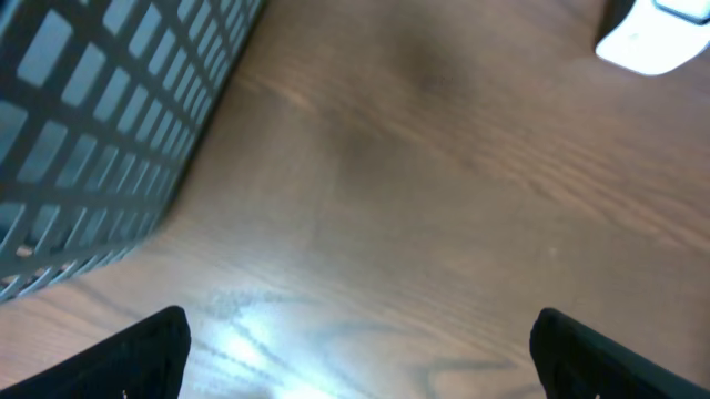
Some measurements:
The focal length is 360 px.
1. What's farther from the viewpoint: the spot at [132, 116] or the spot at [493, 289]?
The spot at [493, 289].
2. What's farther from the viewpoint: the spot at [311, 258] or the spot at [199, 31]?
The spot at [311, 258].
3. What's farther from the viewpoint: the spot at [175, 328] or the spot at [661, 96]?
The spot at [661, 96].
